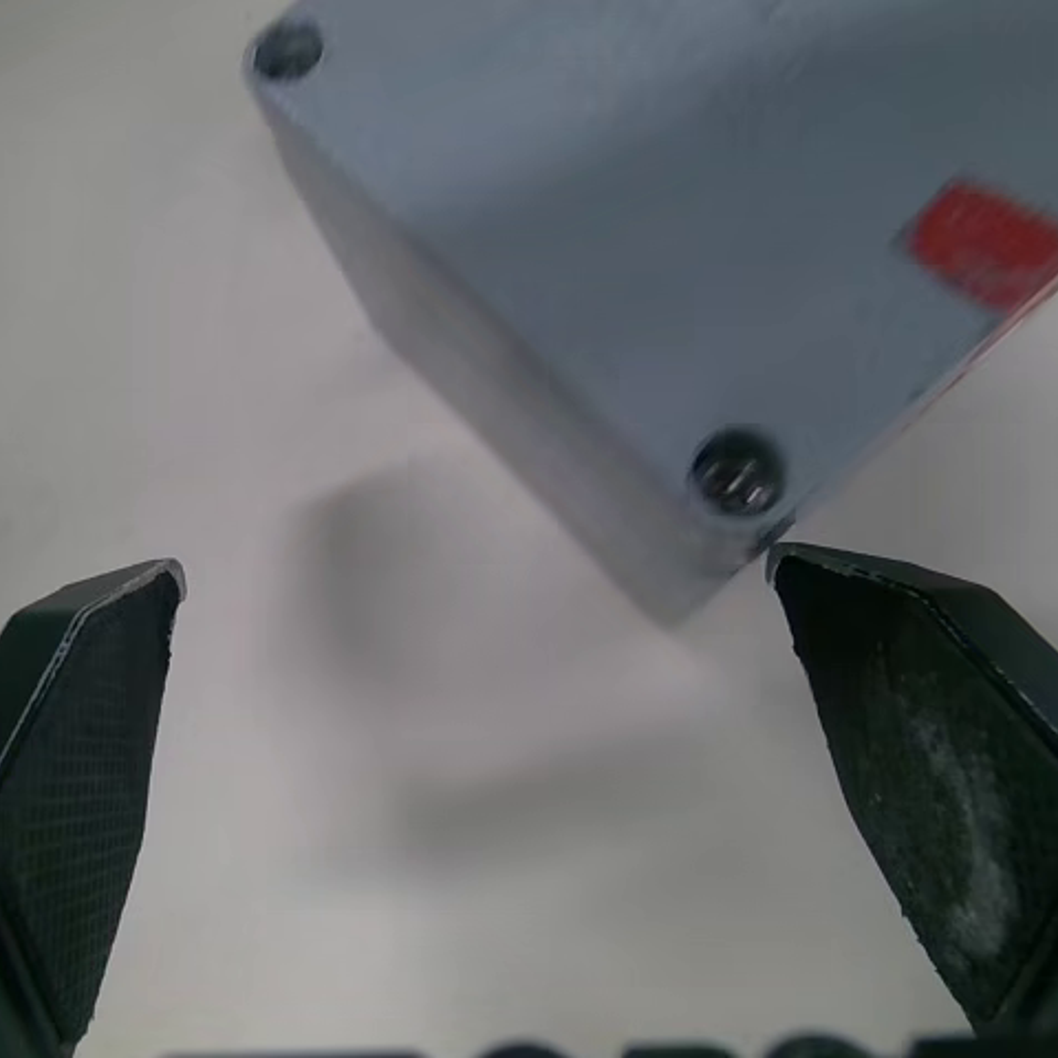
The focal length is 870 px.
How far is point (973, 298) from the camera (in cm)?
7.8
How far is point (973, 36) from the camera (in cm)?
8.5
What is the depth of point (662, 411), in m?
0.081
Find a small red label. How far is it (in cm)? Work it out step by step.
Pixel: (1001, 241)
Edges: (928, 203), (1049, 281)
Size in pixels = sqrt((1049 - 928)^2 + (281 - 203)^2) = 144 px
Real size ≈ 1.3 cm
Distance from the camera = focal length * real size / size in pixels = 870 * 1.3 / 144 = 7.9 cm
